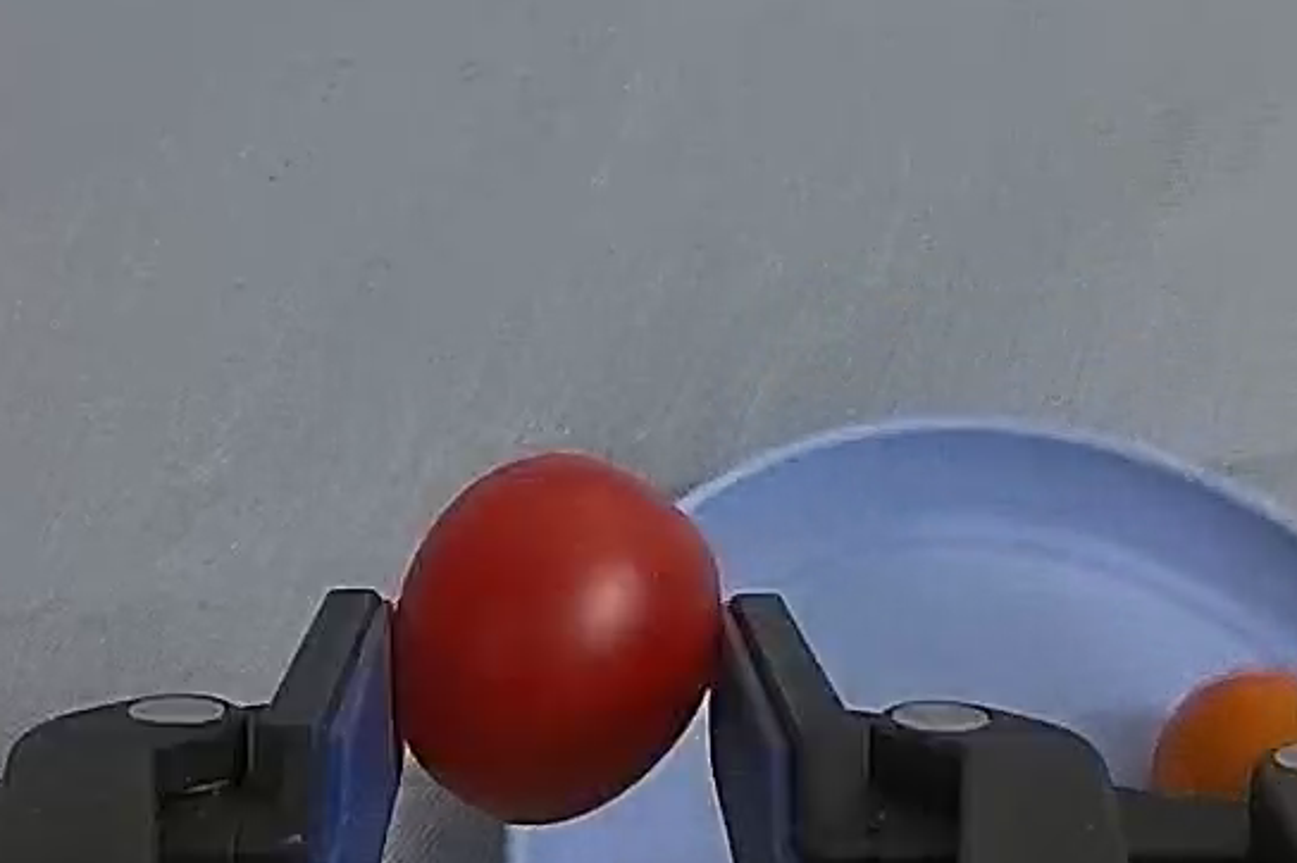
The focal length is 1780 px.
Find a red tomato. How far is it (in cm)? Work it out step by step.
Location: (554, 652)
Opposite edges: (457, 795), (643, 486)
Apparent span = √((643 - 457)² + (795 - 486)²) = 361 px
Physical span ≈ 3.1 cm
Distance from the camera = focal length · physical span / apparent span = 1780 · 3.1 / 361 = 15.3 cm
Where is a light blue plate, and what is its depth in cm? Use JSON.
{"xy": [1057, 575], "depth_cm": 32.7}
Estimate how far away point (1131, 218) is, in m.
0.424
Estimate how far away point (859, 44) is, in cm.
45.0
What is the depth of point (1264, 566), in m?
0.325
